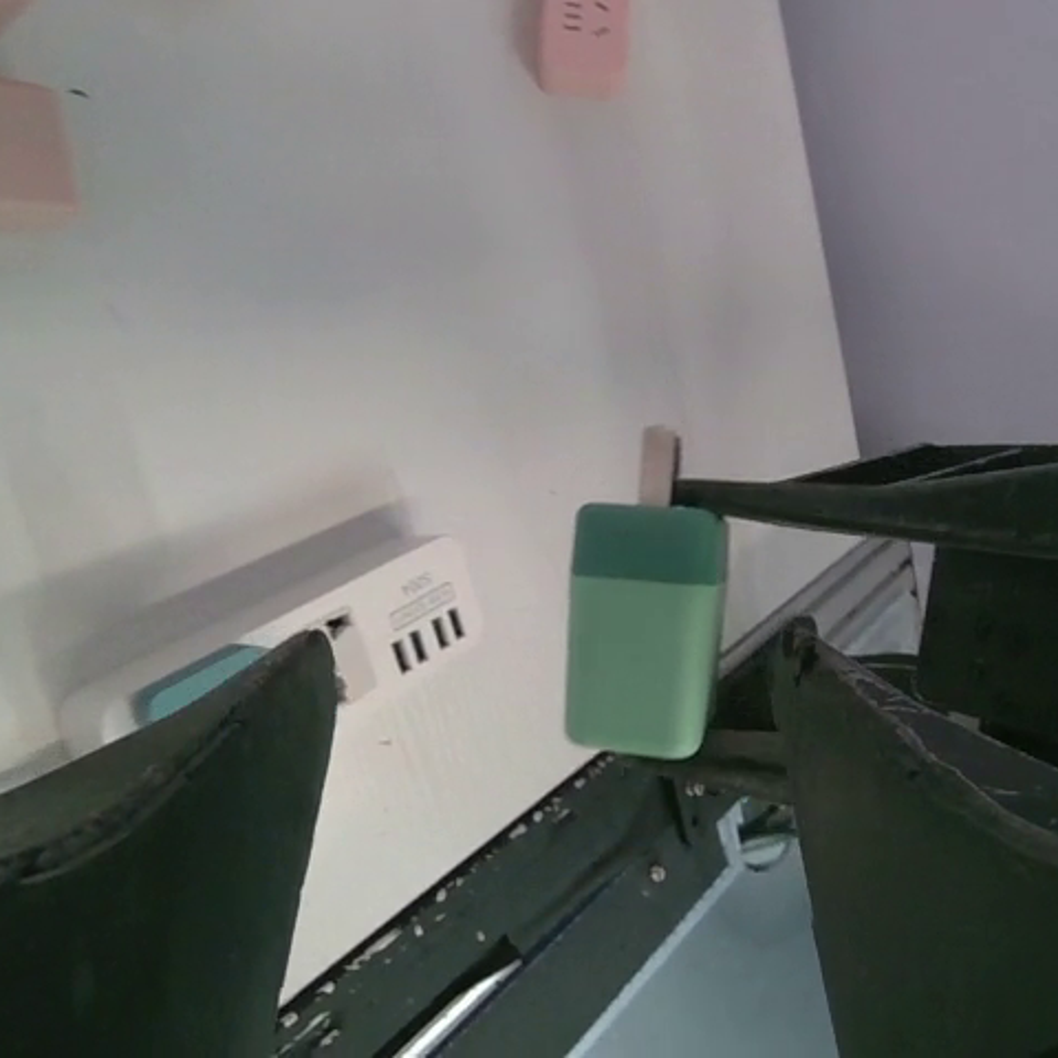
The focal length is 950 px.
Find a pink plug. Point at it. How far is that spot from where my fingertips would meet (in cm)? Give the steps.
Where the fingertips would meet: at (552, 645), depth: about 14.9 cm
Pink plug: at (594, 78), depth: about 48.4 cm
Forward = object depth - fingertip depth = 48.4 - 14.9 = 33.5 cm
Right of the fingertips: about 1.8 cm
Down from the fingertips: about -25.1 cm
Total distance = sqrt(forward^2 + right^2 + down^2) = sqrt(33.5^2 + 1.8^2 + (-25.1)^2) = 41.9 cm
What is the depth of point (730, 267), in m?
0.628
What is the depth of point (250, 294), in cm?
35.7
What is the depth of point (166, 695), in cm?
27.6
